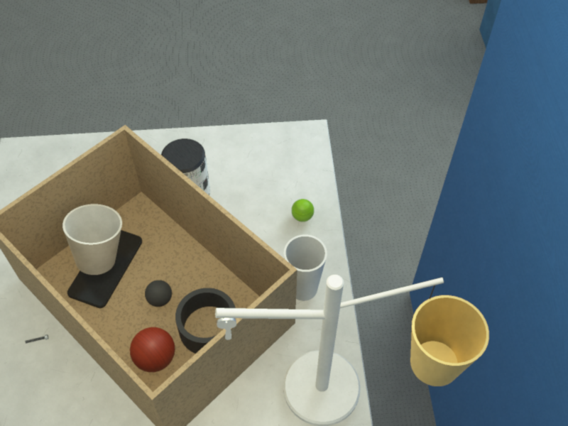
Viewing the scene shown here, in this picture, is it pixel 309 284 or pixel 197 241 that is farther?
pixel 197 241

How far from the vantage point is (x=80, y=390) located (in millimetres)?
1063

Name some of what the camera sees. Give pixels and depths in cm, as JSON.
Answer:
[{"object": "cup", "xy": [446, 339], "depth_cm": 91.4}]

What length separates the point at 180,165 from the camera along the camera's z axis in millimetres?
1165

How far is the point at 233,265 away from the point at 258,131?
0.315 m

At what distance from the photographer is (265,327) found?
1.035m

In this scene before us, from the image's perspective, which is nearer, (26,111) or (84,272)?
(84,272)

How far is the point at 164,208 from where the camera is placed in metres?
1.230

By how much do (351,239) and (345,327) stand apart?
101.2 centimetres

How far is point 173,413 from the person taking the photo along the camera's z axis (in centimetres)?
96.4

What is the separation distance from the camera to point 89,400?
3.458ft

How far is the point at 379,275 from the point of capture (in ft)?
6.738

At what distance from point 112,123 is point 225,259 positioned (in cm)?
136.2

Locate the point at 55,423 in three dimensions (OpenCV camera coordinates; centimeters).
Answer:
(-33.2, 30.6, 103.5)

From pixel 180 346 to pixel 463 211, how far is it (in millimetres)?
672

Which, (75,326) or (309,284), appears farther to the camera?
(309,284)

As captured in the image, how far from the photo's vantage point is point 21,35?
2.622 metres

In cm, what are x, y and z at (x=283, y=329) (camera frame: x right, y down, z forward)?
(-0.1, 18.0, 110.0)
